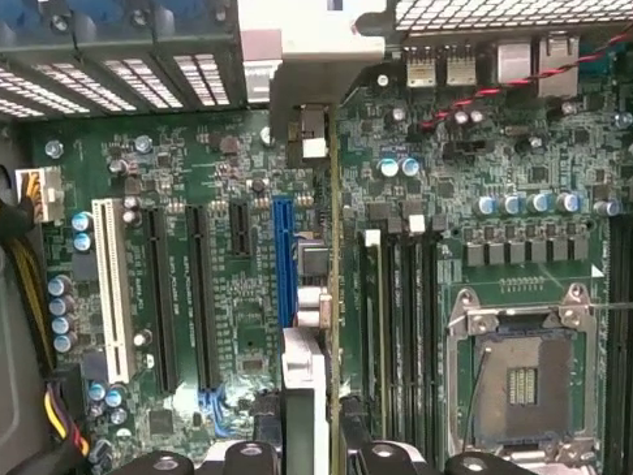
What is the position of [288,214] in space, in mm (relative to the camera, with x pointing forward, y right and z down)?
(238, -13, -11)

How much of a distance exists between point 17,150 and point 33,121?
15mm

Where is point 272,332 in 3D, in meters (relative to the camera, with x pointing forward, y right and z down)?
(0.250, -0.022, 0.047)

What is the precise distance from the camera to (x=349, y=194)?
249mm

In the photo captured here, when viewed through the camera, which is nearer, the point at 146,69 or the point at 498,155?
the point at 146,69

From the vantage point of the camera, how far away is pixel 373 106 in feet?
0.811

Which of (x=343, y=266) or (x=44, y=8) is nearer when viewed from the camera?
(x=44, y=8)

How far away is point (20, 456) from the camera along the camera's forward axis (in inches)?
8.33

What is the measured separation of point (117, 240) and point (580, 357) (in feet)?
0.775

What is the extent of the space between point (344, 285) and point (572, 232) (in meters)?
0.116

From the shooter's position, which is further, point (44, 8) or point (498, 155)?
point (498, 155)

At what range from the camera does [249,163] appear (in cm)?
24.3

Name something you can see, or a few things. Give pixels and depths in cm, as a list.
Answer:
- open processor socket [526, 379]: 26.5 cm
- gpu [302, 439]: 12.8 cm

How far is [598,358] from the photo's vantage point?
269 mm

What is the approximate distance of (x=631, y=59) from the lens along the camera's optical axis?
25.2 cm

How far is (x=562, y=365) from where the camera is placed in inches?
10.44

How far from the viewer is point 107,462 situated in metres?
0.244

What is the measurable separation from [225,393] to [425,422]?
102mm
